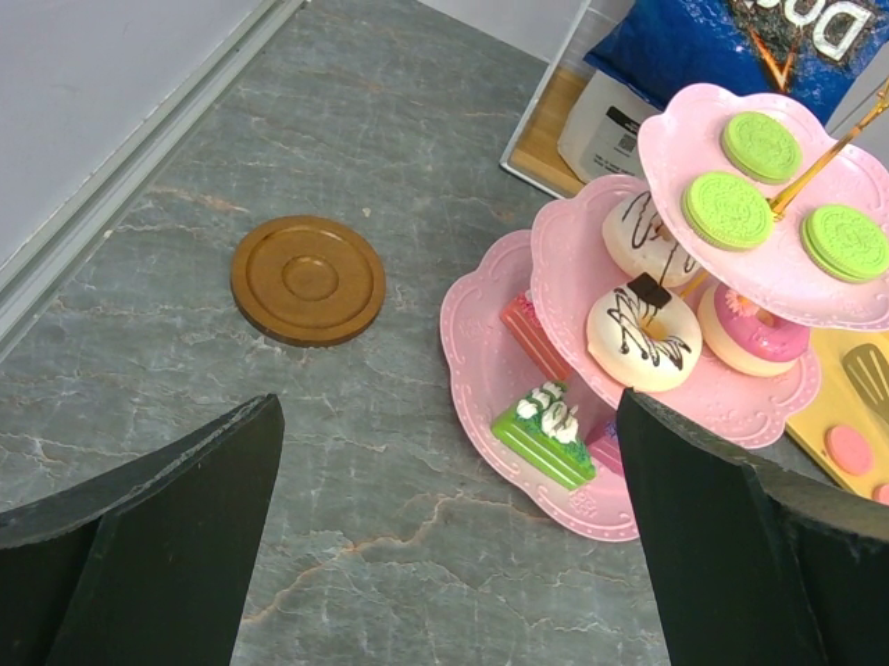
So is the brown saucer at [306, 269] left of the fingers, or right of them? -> left
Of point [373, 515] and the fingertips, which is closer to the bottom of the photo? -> point [373, 515]
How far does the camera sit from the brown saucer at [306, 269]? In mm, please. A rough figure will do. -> 438 millimetres
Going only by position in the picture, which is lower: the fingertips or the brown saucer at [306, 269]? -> the fingertips
